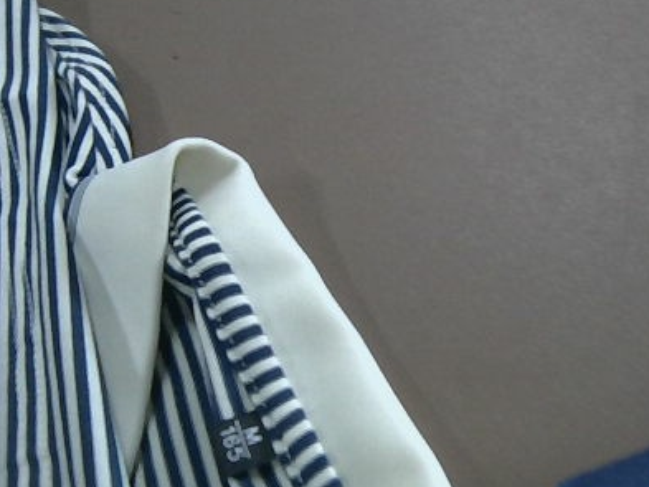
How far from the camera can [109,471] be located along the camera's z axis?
18.8 cm

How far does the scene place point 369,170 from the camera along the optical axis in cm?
23.3

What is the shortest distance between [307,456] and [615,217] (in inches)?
4.11

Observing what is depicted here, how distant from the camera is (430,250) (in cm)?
21.5

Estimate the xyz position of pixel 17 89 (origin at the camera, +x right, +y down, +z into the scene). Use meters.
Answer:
(-0.099, -0.050, 0.260)

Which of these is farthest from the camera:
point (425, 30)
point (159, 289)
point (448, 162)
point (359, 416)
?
point (425, 30)

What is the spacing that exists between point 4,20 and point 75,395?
0.14 metres

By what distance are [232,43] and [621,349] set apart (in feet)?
0.55

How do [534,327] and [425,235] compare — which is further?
[425,235]

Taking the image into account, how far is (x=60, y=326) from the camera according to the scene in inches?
8.24

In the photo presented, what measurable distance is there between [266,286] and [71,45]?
135 mm

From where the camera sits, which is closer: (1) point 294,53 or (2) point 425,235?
(2) point 425,235

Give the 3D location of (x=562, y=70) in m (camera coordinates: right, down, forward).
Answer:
(0.073, -0.054, 0.229)

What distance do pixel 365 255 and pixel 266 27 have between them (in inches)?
3.94

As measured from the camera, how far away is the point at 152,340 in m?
0.20

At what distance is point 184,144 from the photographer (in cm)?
21.2

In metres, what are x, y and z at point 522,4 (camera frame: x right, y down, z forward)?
(0.065, -0.078, 0.245)

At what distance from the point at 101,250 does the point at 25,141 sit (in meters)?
0.06

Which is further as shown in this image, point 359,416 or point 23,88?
point 23,88

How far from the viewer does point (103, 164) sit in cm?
24.3

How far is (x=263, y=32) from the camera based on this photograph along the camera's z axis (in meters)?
0.27

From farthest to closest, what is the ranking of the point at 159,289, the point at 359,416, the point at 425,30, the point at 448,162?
1. the point at 425,30
2. the point at 448,162
3. the point at 159,289
4. the point at 359,416

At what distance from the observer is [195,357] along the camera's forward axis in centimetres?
20.0
